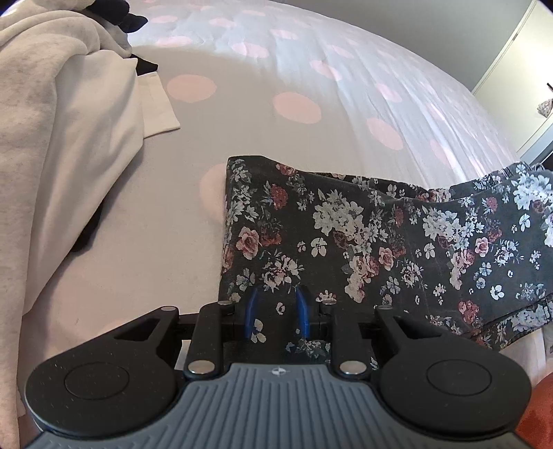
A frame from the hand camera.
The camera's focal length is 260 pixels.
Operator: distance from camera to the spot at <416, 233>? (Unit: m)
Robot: 0.26 metres
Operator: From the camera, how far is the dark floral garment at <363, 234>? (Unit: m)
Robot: 0.24 metres
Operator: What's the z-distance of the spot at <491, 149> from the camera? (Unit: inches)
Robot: 23 inches
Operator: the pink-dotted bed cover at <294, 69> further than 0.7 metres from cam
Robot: nope
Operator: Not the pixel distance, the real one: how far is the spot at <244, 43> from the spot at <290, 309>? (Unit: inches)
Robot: 20 inches
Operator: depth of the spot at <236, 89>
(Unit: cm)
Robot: 32 centimetres
